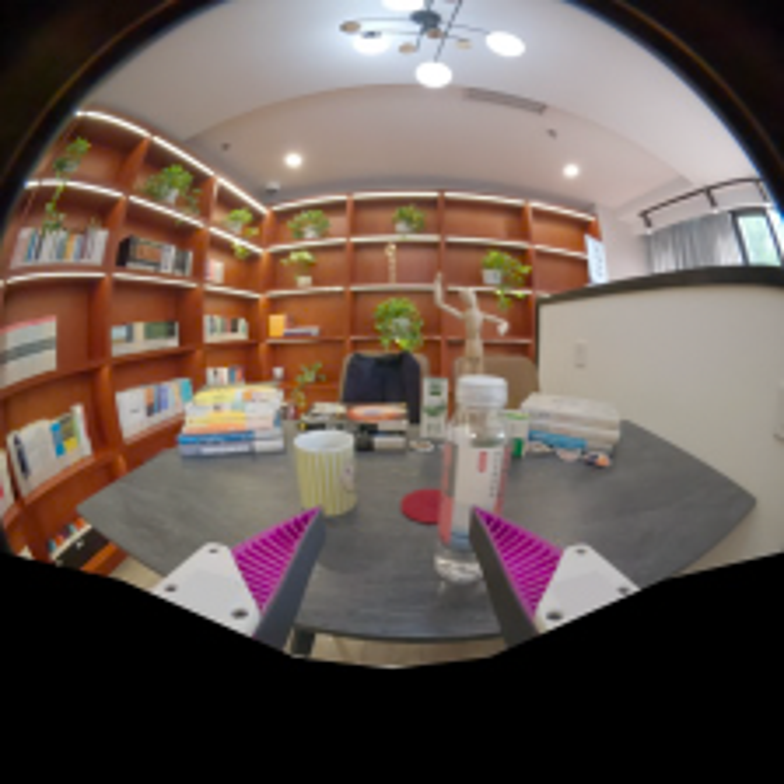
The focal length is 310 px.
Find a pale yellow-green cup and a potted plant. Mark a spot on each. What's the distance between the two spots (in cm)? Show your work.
Pale yellow-green cup: at (327, 467), depth ≈ 35.2 cm
Potted plant: at (397, 330), depth ≈ 248.2 cm
Offset across the image ≈ 59.1 cm
Depth offset = 248.2 - 35.2 = 213.0 cm
Straight-line distance = sqrt(offset across the image^2 + depth offset^2) = sqrt(59.1^2 + 213.0^2) = 221.0 cm
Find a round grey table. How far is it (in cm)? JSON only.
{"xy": [211, 509], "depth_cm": 34.8}
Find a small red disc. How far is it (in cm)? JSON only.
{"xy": [428, 505], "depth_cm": 39.4}
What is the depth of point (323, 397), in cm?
286.5
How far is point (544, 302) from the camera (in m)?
1.379
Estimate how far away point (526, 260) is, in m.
2.415
